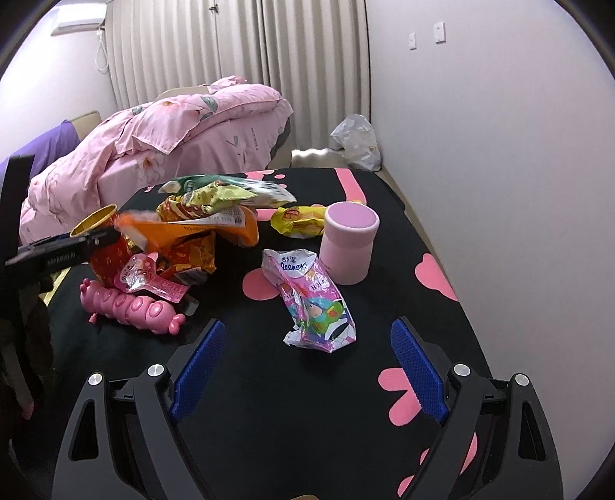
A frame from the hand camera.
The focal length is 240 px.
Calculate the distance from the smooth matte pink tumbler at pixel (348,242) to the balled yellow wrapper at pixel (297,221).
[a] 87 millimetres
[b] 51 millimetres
a
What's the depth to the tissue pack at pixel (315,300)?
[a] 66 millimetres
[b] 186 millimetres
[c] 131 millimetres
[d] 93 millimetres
b
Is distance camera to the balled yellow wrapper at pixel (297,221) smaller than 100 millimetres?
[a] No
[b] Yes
a
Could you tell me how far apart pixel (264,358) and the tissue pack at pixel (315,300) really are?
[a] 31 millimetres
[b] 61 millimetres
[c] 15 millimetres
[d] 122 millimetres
b
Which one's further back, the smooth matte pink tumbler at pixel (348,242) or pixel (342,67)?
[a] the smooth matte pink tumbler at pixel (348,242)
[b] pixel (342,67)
b
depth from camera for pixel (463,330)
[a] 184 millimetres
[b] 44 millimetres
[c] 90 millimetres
a
